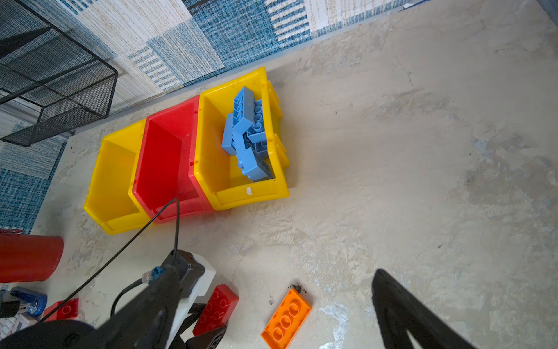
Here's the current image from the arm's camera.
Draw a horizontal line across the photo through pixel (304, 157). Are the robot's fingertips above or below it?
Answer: The robot's fingertips appear below pixel (304, 157) in the photo.
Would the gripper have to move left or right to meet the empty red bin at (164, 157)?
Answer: I'm going with left.
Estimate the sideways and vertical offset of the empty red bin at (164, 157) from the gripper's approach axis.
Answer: Go 21.5 cm left and 5.5 cm down.
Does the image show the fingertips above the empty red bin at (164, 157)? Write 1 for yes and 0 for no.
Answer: 0.
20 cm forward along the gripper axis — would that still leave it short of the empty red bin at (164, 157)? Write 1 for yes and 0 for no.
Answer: 1
